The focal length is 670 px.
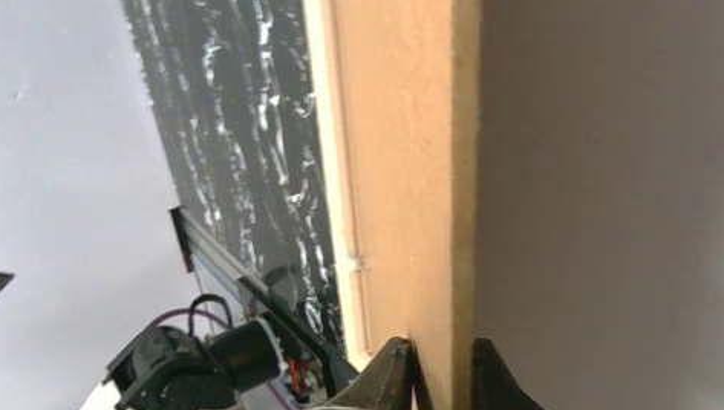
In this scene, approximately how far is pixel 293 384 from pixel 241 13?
355 millimetres

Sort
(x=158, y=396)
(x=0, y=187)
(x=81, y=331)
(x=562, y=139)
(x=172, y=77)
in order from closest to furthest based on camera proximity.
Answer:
(x=562, y=139) < (x=158, y=396) < (x=172, y=77) < (x=0, y=187) < (x=81, y=331)

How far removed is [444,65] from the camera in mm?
83

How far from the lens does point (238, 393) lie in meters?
0.628

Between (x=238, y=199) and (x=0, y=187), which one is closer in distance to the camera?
(x=238, y=199)

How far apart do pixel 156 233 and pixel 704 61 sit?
2.647 ft

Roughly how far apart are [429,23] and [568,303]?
209mm

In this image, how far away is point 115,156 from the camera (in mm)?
855

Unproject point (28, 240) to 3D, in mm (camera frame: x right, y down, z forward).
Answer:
(-380, 45, 836)

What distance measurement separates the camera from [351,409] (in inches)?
3.80

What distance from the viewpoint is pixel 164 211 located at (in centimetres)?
90.3

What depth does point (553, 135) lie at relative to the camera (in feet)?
0.824

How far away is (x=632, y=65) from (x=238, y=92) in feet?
1.291

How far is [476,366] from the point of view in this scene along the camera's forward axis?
11.7 centimetres

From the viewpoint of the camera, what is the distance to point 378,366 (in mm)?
120

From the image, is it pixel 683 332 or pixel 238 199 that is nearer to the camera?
pixel 683 332

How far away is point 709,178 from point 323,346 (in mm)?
438

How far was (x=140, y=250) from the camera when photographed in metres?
0.903

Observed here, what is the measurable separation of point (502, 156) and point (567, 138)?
3.9 centimetres

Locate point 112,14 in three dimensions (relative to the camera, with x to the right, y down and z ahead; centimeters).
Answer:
(-26.9, -20.7, 80.8)

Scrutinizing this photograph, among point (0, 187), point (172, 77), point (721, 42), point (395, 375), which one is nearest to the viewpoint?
point (395, 375)

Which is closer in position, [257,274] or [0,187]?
[257,274]

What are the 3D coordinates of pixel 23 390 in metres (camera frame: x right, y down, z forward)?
(-0.417, 0.235, 0.882)
